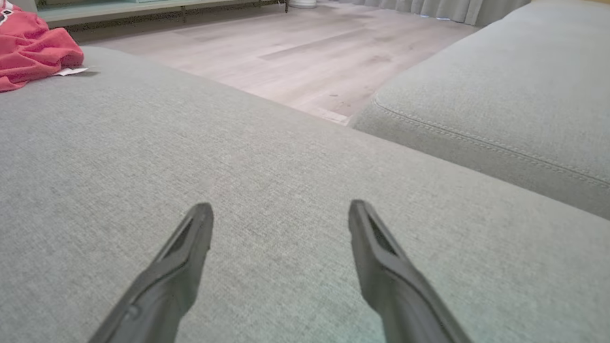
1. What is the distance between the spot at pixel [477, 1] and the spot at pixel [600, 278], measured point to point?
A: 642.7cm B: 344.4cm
B
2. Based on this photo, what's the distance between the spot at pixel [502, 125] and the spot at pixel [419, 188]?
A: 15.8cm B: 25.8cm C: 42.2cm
B
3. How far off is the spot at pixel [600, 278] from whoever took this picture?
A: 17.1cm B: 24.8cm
A
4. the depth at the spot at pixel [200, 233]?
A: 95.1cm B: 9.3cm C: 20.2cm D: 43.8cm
B
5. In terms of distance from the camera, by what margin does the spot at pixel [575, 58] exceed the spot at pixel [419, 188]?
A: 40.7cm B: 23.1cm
A
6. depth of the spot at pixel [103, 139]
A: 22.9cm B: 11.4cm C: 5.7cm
A
